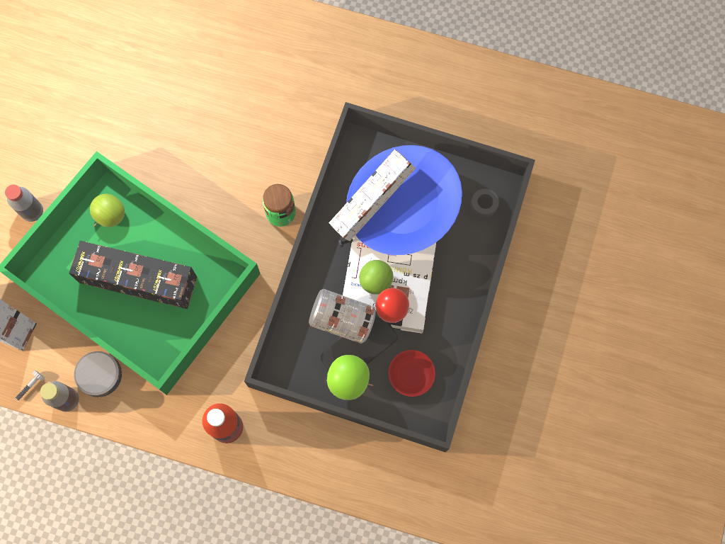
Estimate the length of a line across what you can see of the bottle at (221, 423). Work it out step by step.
True size ≈ 5.8 cm
Edges: (210, 435), (234, 411)
Apparent size = √((234 - 210)² + (435 - 411)²) = 34 px
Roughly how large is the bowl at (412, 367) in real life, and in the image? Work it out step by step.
True size ≈ 8.9 cm
Edges: (412, 350), (412, 396)
Apparent size = 396 - 350 = 46 px
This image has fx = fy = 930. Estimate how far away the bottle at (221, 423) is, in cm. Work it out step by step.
Distance from the camera = focal length × true size / apparent size = 930 × 5.8 / 34 = 158.6 cm
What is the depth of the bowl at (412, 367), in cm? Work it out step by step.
Distance from the camera = focal length × true size / apparent size = 930 × 8.9 / 46 = 179.9 cm
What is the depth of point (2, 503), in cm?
259.6
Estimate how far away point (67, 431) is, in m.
2.652
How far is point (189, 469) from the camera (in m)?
2.628
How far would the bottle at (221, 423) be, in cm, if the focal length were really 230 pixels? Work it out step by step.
Distance from the camera = focal length × true size / apparent size = 230 × 5.8 / 34 = 39.2 cm
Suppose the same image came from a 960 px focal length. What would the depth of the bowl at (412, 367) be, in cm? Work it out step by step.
Distance from the camera = focal length × true size / apparent size = 960 × 8.9 / 46 = 185.7 cm
